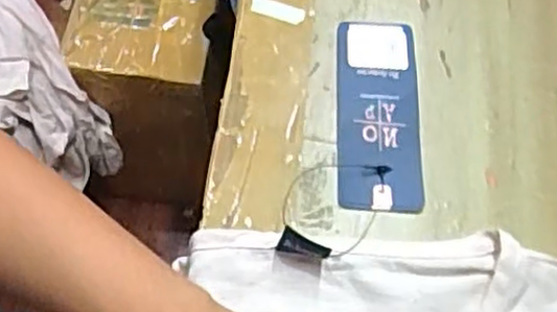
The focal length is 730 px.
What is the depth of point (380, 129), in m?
0.41
